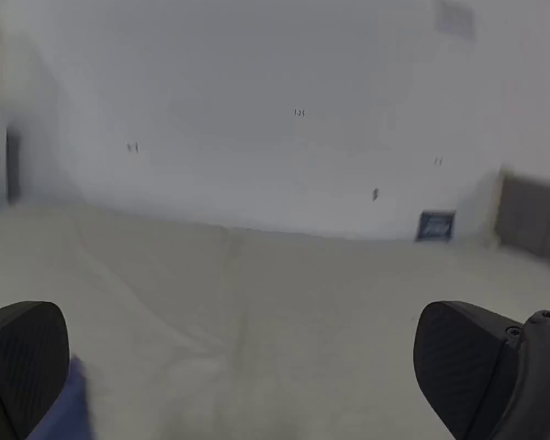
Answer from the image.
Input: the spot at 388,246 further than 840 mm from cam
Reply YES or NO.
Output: YES
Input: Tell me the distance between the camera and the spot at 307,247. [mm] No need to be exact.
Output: ~1054 mm
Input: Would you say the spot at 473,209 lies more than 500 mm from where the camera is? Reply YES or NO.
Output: YES
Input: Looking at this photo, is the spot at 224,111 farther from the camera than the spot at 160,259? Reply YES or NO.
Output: YES
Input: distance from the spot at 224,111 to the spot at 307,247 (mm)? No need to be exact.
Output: ~581 mm
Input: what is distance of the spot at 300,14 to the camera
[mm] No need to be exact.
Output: ~1016 mm
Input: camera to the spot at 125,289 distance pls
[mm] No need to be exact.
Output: ~626 mm
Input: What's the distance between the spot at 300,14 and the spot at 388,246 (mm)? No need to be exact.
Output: ~939 mm
